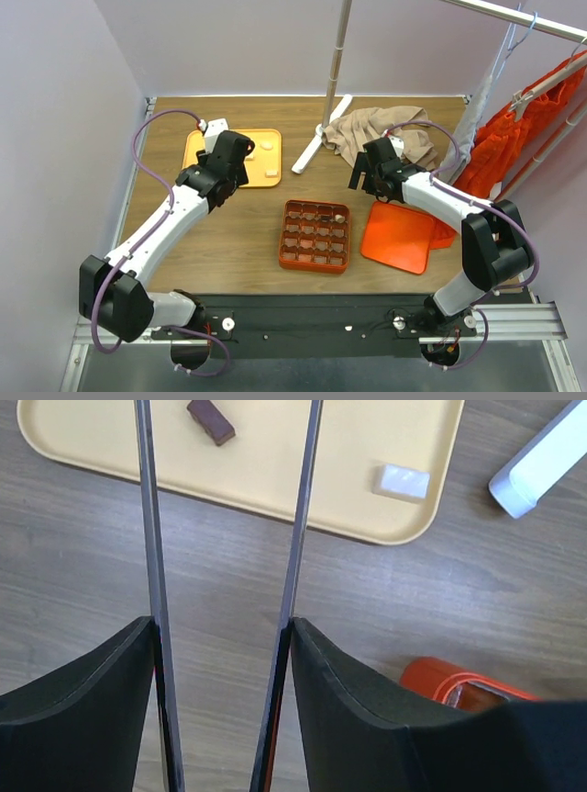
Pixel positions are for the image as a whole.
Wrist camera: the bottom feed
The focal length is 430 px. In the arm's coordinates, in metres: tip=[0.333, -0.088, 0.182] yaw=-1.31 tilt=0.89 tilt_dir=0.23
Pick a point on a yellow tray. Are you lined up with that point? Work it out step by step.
Yellow tray: at (96, 404)
Where the gripper would land if lowered vertically: (223, 604)
Error right in the picture ≈ -0.091 m
Error up in the picture ≈ 0.145 m
Picture right, in the arm's axes = (cos(yaw), sin(yaw)) = (cos(-1.31), sin(-1.31)) = (0.258, -0.966)
Picture up, in the arm's axes = (-sin(yaw), cos(yaw)) = (0.966, 0.258)
Move = error right × picture right + error up × picture up = -0.091 × (0.258, -0.966) + 0.145 × (0.966, 0.258) = (0.117, 0.125) m
New position = tip + move = (0.333, -0.088) + (0.117, 0.125) = (0.450, 0.037) m
Distance to move = √(0.117² + 0.125²) = 0.171 m
Lined up (within 0.02 m)? 0.171 ≥ 0.02, so no
